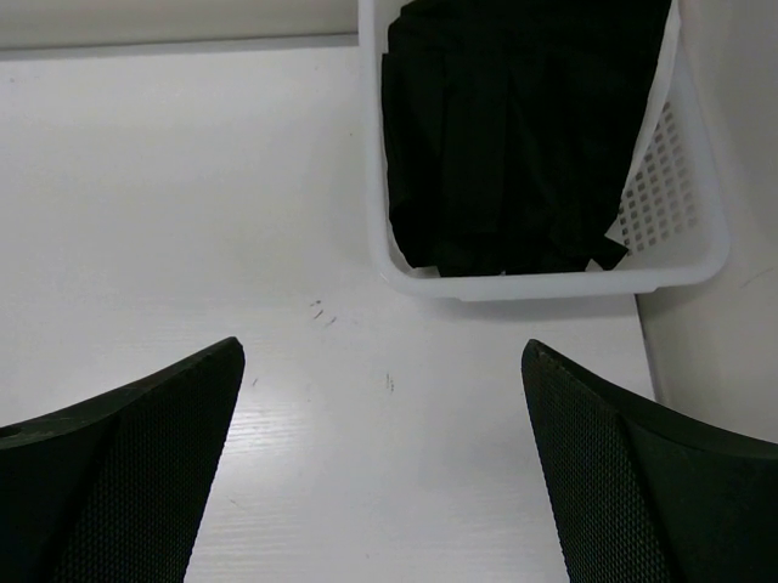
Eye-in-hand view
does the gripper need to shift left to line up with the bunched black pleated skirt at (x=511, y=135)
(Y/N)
N
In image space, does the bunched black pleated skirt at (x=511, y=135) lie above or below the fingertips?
above
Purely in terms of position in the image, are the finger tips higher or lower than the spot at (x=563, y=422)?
higher
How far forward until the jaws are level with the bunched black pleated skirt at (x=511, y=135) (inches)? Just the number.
10.3
